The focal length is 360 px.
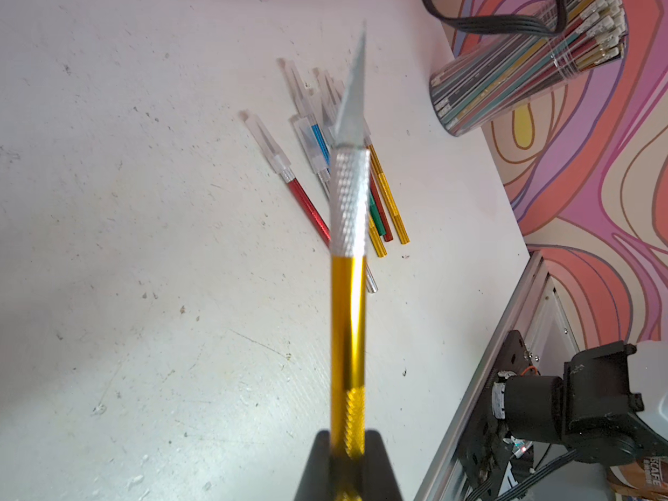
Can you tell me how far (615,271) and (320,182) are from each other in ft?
1.73

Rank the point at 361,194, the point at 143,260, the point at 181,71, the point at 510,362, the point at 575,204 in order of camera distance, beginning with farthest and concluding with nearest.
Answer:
the point at 575,204 > the point at 510,362 > the point at 181,71 > the point at 143,260 > the point at 361,194

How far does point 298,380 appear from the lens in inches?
9.42

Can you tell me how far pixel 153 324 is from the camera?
7.39 inches

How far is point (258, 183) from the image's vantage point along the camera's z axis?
0.814 ft

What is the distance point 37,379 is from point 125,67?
15.5cm

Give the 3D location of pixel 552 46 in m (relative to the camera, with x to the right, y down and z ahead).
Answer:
(0.219, -0.191, 0.353)

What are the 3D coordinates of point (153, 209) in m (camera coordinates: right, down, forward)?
(-0.097, -0.021, 0.199)

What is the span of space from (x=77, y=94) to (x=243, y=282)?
125 mm

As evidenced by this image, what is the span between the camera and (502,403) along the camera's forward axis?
377mm

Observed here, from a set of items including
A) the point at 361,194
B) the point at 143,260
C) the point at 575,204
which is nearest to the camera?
the point at 361,194

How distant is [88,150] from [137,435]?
133 mm

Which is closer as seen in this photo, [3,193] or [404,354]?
[3,193]

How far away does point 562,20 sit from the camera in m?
0.32

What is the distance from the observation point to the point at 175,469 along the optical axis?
7.13 inches

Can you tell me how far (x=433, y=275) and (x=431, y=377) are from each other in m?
0.10

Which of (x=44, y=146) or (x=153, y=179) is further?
(x=153, y=179)

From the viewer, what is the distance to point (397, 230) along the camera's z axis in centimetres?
34.0

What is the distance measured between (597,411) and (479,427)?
0.10m

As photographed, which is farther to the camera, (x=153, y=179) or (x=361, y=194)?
(x=153, y=179)

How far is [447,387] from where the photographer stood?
35.1 centimetres

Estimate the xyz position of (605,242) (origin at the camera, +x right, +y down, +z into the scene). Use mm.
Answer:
(419, -11, 545)

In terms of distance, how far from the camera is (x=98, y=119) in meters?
0.19
